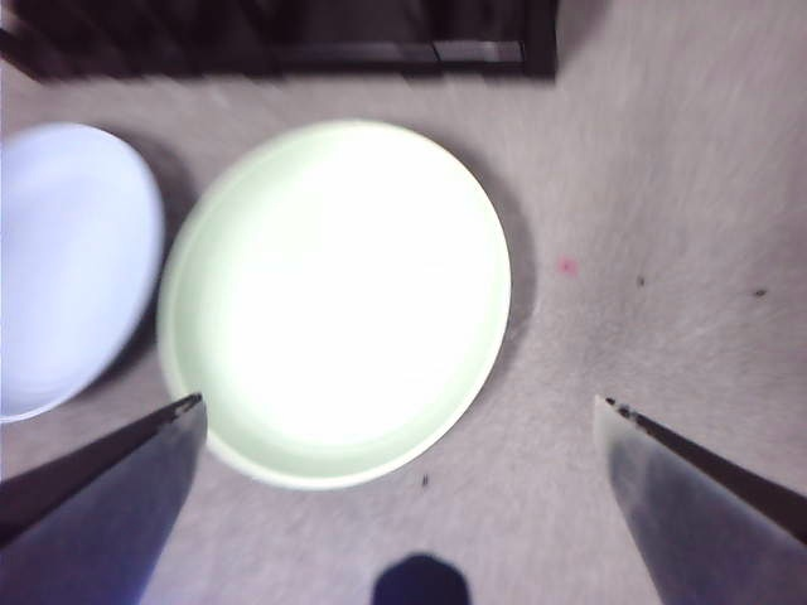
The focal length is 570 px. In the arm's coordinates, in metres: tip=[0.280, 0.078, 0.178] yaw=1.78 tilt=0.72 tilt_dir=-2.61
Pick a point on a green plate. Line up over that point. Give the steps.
Green plate: at (336, 304)
Spot straight below the gripper: (498, 447)
Error right in the image ≈ -0.089 m
Error up in the image ≈ 0.080 m
Image right, in the arm's axes = (cos(yaw), sin(yaw)) = (cos(1.78), sin(1.78)) = (-0.208, 0.978)
Image up, in the arm's axes = (-sin(yaw), cos(yaw)) = (-0.978, -0.208)
Move = error right * image right + error up * image up = -0.089 * (-0.208, 0.978) + 0.080 * (-0.978, -0.208) = (-0.060, -0.104) m
Goal = tip + move = (0.280, 0.078) + (-0.060, -0.104) = (0.220, -0.026) m
Distance to move = sqrt((-0.060)^2 + (-0.104)^2) = 0.120 m
Lined up already (within 0.02 m)? 0.120 >= 0.02, so no
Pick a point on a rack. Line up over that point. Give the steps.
Rack: at (290, 38)
Spot straight below the gripper: (498, 447)
Error right in the image ≈ -0.123 m
Error up in the image ≈ 0.259 m
Image right, in the arm's axes = (cos(yaw), sin(yaw)) = (cos(1.78), sin(1.78)) = (-0.208, 0.978)
Image up, in the arm's axes = (-sin(yaw), cos(yaw)) = (-0.978, -0.208)
Move = error right * image right + error up * image up = -0.123 * (-0.208, 0.978) + 0.259 * (-0.978, -0.208) = (-0.228, -0.174) m
Goal = tip + move = (0.280, 0.078) + (-0.228, -0.174) = (0.052, -0.096) m
Distance to move = sqrt((-0.228)^2 + (-0.174)^2) = 0.287 m
Lined up already (within 0.02 m)? 0.287 >= 0.02, so no
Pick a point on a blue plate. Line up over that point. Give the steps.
Blue plate: at (63, 265)
Spot straight below the gripper: (498, 447)
Error right in the image ≈ -0.288 m
Error up in the image ≈ 0.121 m
Image right, in the arm's axes = (cos(yaw), sin(yaw)) = (cos(1.78), sin(1.78)) = (-0.208, 0.978)
Image up, in the arm's axes = (-sin(yaw), cos(yaw)) = (-0.978, -0.208)
Move = error right * image right + error up * image up = -0.288 * (-0.208, 0.978) + 0.121 * (-0.978, -0.208) = (-0.058, -0.307) m
Goal = tip + move = (0.280, 0.078) + (-0.058, -0.307) = (0.222, -0.229) m
Distance to move = sqrt((-0.058)^2 + (-0.307)^2) = 0.312 m
Lined up already (within 0.02 m)? 0.312 >= 0.02, so no
